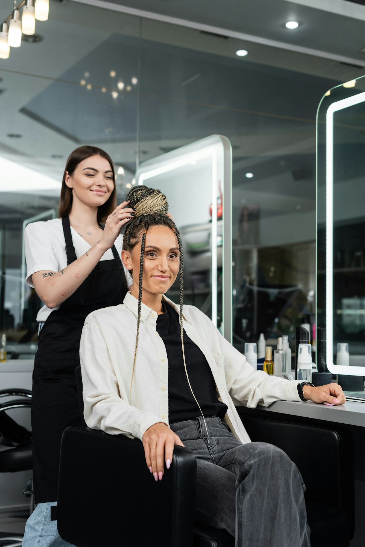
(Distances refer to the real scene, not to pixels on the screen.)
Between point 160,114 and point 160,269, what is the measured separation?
3199mm

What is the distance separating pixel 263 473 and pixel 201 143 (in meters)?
1.54

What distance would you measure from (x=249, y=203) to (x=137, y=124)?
4.39 ft

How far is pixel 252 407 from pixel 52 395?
0.65m

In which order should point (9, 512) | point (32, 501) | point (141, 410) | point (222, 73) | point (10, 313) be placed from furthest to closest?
point (222, 73) > point (10, 313) > point (9, 512) > point (32, 501) > point (141, 410)

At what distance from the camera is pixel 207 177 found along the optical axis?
8.03 ft

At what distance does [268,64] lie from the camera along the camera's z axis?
196 inches

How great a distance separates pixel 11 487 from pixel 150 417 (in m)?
2.09

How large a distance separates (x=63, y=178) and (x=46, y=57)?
250 cm

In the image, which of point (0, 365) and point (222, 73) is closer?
point (0, 365)

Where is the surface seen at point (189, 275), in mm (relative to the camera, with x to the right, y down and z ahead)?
(58, 17, 4520)

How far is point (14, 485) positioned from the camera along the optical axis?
3062 mm

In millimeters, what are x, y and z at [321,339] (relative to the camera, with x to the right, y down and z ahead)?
(486, 229, 1940)

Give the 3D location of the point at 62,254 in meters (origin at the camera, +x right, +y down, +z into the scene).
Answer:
(-0.42, -0.07, 1.94)

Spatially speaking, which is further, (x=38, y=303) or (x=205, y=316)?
(x=38, y=303)

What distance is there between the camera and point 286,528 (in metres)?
1.27

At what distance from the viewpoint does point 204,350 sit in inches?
69.1

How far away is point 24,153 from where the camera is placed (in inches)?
159

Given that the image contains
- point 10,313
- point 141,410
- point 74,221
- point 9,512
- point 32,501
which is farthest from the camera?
point 10,313

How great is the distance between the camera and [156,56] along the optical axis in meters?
4.54

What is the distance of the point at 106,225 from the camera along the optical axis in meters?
1.76

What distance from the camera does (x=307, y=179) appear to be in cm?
547

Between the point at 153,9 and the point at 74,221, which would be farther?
the point at 153,9
